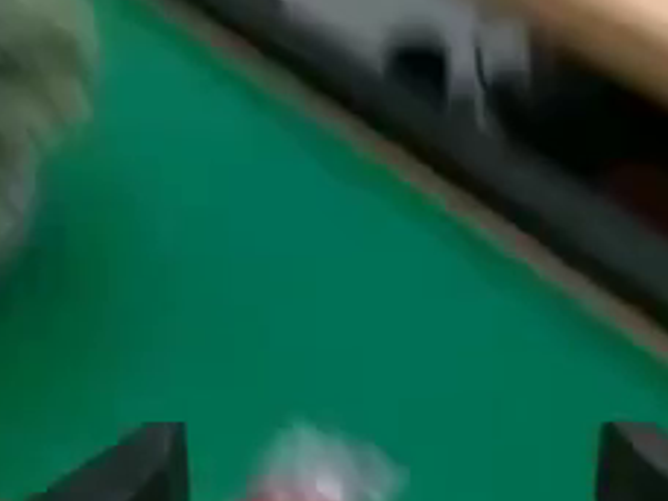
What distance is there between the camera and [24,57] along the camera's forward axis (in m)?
0.268

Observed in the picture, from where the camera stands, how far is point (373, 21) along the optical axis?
43.9 centimetres

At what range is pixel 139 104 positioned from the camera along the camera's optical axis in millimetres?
392

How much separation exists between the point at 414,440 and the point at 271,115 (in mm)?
160

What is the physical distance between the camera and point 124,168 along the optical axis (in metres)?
0.366

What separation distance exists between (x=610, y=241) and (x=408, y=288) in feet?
0.248

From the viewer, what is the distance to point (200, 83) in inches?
15.87

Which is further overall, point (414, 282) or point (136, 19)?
point (136, 19)

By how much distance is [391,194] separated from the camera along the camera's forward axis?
0.367m

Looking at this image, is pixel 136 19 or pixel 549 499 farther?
pixel 136 19

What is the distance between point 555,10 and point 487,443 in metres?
0.219

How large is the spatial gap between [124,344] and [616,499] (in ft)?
0.756

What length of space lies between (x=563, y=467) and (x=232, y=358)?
0.110 m

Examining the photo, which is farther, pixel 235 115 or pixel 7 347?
pixel 235 115

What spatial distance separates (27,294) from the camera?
321 millimetres

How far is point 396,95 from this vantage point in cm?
39.5

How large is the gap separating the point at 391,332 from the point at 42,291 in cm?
12.0

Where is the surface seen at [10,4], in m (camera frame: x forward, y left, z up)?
(0.266, 0.090, 0.068)

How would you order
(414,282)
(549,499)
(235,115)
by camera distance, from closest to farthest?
(549,499)
(414,282)
(235,115)

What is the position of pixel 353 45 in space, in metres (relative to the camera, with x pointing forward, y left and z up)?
(0.423, -0.008, 0.089)

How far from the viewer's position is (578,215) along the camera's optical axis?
0.354m

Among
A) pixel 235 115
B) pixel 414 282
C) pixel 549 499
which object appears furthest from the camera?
pixel 235 115

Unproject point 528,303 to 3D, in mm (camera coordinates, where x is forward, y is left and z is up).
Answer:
(335, -68, -19)
